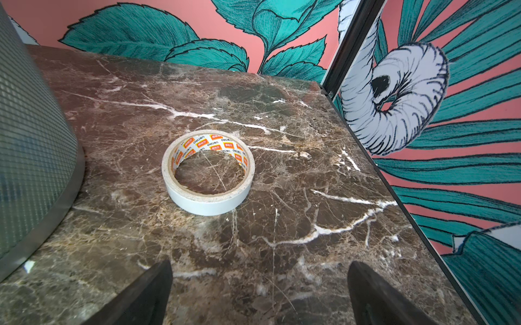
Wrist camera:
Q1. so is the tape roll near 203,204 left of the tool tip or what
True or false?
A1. true

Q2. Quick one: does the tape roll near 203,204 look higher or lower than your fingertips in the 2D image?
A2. higher

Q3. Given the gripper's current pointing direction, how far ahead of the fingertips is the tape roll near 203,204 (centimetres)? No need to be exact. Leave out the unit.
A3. 7

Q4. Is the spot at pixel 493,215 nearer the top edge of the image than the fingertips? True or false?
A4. true

